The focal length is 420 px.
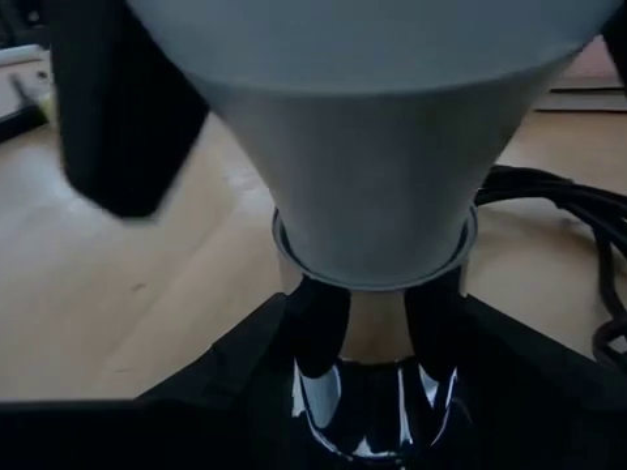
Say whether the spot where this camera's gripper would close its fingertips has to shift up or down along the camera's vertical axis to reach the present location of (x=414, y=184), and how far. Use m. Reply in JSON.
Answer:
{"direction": "up", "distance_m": 0.027}

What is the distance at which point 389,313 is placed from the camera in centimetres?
8.2

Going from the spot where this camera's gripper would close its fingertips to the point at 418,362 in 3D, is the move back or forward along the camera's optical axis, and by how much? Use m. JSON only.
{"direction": "back", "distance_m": 0.018}

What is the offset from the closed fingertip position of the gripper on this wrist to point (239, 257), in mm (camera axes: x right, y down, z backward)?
(-52, -9, -102)

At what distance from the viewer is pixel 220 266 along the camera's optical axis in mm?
207

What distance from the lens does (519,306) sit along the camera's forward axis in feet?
0.511

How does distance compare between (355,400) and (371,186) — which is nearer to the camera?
(371,186)

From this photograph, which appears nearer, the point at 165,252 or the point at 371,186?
the point at 371,186

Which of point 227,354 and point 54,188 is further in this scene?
point 54,188

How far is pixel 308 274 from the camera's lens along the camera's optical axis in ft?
0.269

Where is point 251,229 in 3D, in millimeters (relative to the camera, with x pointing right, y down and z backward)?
(-33, -3, -231)

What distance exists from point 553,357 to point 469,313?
0.022 m

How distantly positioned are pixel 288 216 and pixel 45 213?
279 mm

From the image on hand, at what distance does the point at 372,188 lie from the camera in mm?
61

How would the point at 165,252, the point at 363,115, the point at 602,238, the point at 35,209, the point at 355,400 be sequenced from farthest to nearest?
the point at 35,209 → the point at 165,252 → the point at 602,238 → the point at 355,400 → the point at 363,115

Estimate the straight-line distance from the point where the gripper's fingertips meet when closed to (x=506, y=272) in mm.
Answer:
91

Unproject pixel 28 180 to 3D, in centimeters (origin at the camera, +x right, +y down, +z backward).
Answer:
(-23.0, -4.4, -35.1)

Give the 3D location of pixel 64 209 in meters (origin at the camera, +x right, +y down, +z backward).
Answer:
(-0.167, -0.017, -0.291)

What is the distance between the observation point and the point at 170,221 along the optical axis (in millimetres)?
254

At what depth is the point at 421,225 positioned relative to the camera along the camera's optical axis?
0.068 metres

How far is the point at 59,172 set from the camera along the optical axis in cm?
35.3

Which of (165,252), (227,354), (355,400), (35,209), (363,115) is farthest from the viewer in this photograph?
(35,209)

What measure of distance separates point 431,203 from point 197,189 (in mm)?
238

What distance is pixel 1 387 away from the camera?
6.61 inches

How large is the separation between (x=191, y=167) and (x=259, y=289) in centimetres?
15.9
